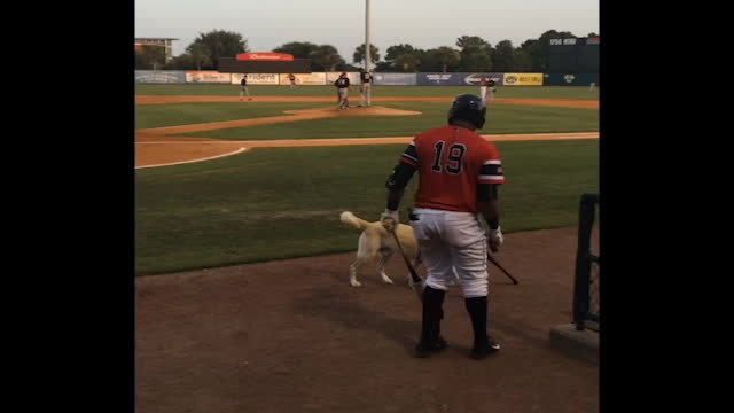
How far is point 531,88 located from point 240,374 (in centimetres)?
7184

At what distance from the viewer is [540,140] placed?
872 inches

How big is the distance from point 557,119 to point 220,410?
28414 mm

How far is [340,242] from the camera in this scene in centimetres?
925

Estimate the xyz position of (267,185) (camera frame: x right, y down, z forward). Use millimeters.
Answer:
(-1930, -413, 13680)

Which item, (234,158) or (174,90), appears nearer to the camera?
(234,158)

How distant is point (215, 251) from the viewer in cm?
872

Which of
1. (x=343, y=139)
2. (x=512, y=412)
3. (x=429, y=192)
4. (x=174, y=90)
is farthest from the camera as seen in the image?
(x=174, y=90)

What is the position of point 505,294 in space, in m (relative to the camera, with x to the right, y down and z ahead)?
(1.38, 0.88, 7.05)

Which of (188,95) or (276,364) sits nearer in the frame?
(276,364)

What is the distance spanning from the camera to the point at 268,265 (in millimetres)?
8102

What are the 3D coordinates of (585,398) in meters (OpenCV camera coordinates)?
(1.44, 1.26, 4.62)

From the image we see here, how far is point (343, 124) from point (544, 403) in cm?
2410

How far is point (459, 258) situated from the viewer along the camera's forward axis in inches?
205

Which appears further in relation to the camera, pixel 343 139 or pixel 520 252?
pixel 343 139

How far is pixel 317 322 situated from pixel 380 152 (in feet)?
42.1

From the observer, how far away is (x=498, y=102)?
4547cm

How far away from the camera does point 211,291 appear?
7.06 meters

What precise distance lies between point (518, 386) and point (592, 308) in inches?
68.5

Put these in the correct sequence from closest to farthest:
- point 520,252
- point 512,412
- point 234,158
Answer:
point 512,412, point 520,252, point 234,158

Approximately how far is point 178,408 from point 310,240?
490 cm

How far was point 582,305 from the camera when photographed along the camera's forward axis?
553cm

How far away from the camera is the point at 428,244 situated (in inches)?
210
